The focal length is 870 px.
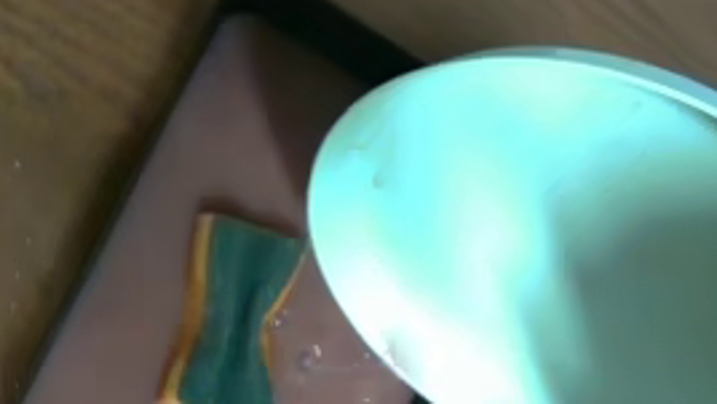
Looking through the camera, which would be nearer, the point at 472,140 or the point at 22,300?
the point at 472,140

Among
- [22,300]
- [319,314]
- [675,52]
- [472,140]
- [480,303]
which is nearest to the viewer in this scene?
[472,140]

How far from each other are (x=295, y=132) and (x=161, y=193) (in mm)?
78

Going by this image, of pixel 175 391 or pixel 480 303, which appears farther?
pixel 175 391

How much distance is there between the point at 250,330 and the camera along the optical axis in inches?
16.12

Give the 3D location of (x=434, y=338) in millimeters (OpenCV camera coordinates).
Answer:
(29, 53, 335)

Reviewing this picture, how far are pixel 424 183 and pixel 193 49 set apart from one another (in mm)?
188

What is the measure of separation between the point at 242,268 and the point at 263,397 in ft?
0.20

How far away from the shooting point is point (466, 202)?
0.30 m

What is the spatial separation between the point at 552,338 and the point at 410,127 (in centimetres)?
10.0

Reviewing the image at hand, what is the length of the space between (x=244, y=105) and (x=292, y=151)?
0.03 metres

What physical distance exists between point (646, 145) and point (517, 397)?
0.12 m

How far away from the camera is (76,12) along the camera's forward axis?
41.7 cm

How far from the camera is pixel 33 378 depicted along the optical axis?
37.0cm

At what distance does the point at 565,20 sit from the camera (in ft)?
1.80

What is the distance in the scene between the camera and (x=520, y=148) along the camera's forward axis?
27.4 cm

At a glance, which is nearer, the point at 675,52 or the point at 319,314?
the point at 319,314

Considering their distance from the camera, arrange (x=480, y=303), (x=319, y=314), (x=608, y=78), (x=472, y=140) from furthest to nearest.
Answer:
(x=319, y=314)
(x=480, y=303)
(x=472, y=140)
(x=608, y=78)

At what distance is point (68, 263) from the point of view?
0.39 meters

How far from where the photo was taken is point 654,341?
298mm

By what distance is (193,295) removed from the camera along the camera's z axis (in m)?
0.40

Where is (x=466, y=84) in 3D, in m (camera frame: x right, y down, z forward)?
(0.031, -0.034, 0.256)

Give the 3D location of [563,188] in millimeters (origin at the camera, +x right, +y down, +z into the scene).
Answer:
(65, -4, 281)
